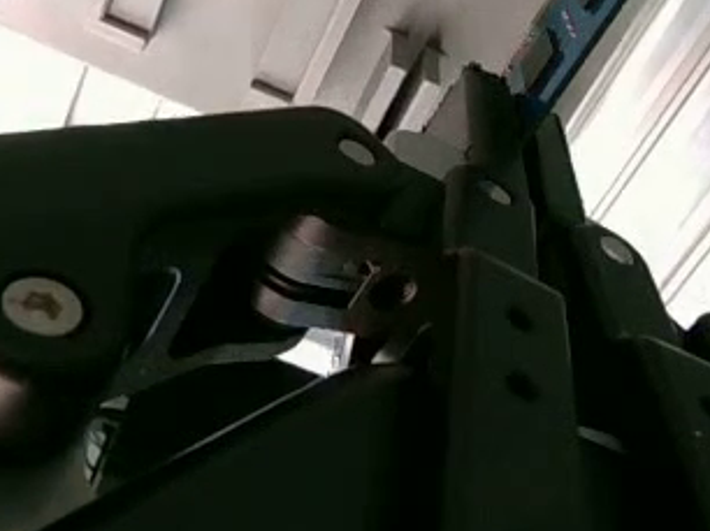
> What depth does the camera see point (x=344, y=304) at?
Approx. 4.6 in.
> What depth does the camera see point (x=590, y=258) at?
Approx. 4.9 in.
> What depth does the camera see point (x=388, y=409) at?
Approx. 3.4 in.
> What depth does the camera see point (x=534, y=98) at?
Approx. 6.2 in.
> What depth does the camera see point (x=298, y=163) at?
Approx. 4.3 in.
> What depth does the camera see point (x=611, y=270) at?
Approx. 4.9 in.
